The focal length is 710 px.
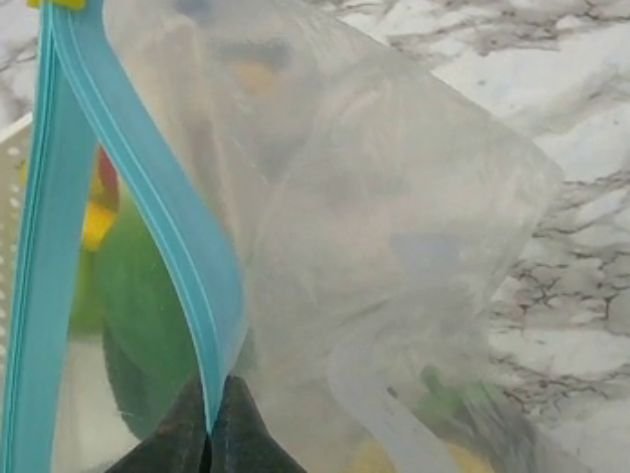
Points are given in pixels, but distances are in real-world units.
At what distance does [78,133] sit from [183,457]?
0.08m

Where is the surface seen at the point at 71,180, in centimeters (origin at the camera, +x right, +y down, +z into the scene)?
(-5.1, -1.2, 14.5)

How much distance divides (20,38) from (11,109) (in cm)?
8.8

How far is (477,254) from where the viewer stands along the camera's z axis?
412 millimetres

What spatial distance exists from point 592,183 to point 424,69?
13.8 cm

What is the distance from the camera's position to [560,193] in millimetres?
416

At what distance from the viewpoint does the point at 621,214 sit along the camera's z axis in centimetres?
39.6

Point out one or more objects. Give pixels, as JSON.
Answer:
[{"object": "bag", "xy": [388, 223]}]

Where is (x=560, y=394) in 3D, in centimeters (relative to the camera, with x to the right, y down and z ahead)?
(12.6, 8.2, 37.2)

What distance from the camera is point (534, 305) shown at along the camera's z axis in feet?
1.30

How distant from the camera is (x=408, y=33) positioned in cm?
50.9

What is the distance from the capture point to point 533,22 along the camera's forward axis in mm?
468

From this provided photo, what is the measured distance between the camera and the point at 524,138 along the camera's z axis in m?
0.44

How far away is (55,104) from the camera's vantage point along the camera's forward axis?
0.14 metres

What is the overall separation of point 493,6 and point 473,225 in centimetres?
16.3
